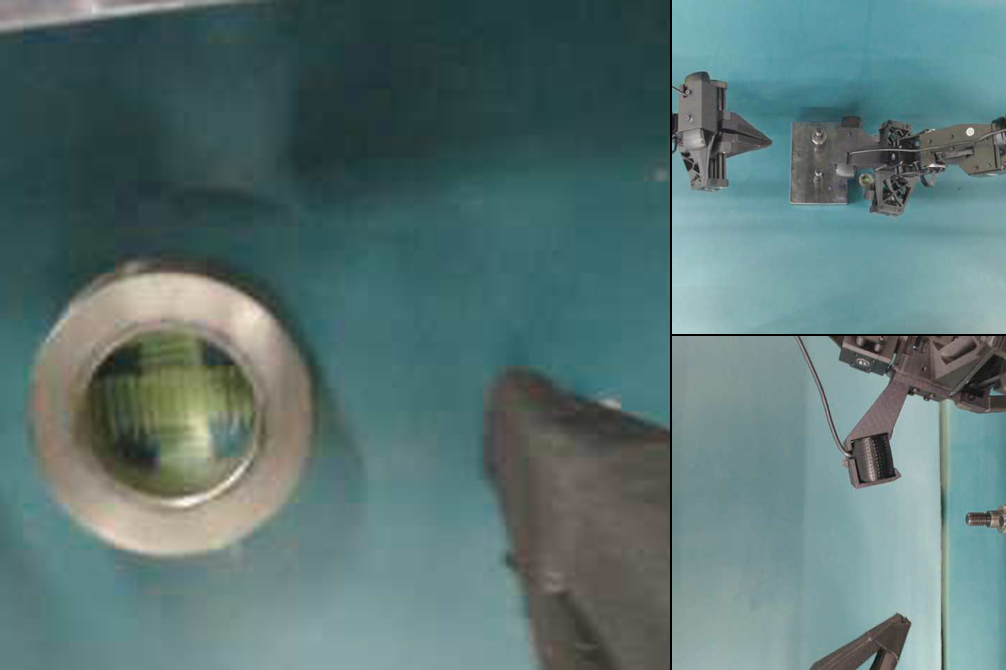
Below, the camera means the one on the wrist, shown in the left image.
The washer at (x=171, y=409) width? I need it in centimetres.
around 2.4 centimetres
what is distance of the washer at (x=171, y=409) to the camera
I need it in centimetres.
around 16.7 centimetres
